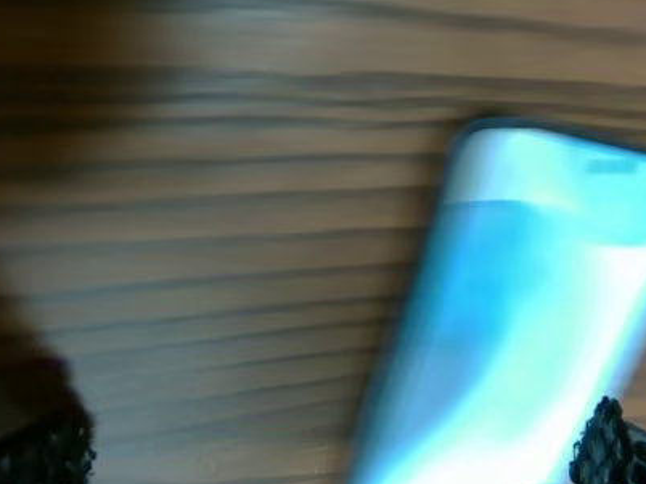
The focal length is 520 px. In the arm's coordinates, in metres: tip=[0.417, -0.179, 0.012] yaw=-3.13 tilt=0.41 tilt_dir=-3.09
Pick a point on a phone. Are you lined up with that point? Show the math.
Phone: at (574, 214)
Spot straight below the gripper: (296, 368)
Error right in the picture ≈ 0.063 m
Error up in the picture ≈ 0.030 m
Picture right, in the arm's axes = (cos(yaw), sin(yaw)) = (cos(-3.13), sin(-3.13)) = (-1.000, -0.012)
Picture up, in the arm's axes = (-sin(yaw), cos(yaw)) = (0.012, -1.000)
Move = error right × picture right + error up × picture up = 0.063 × (-1.000, -0.012) + 0.030 × (0.012, -1.000) = (-0.063, -0.031) m
New position = tip + move = (0.417, -0.179) + (-0.063, -0.031) = (0.354, -0.210) m
Length of the move = √((-0.063)² + (-0.031)²) = 0.070 m
Lined up (within 0.02 m)? 0.070 ≥ 0.02, so no
